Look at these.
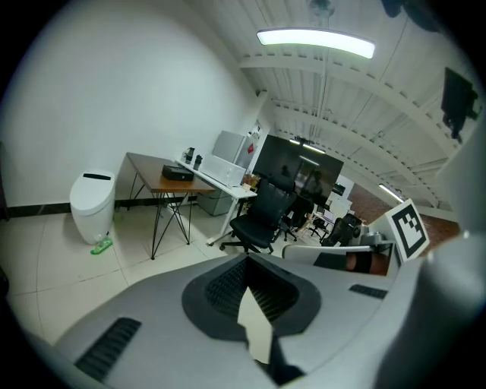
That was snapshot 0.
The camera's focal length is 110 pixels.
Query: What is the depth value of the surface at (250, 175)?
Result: approximately 152cm
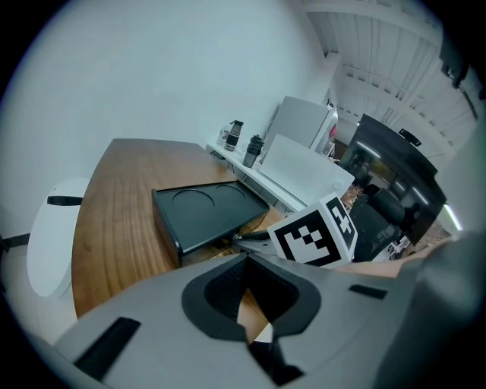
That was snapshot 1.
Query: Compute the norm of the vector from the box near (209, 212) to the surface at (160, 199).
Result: approximately 9cm
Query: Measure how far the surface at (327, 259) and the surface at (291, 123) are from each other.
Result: approximately 122cm
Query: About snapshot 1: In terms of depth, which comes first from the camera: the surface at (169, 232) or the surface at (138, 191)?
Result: the surface at (169, 232)
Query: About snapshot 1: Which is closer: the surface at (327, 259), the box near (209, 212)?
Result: the surface at (327, 259)
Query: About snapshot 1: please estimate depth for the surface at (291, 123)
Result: approximately 96cm
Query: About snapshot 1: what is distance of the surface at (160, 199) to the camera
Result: approximately 18cm
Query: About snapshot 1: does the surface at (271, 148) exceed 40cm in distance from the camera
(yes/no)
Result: yes
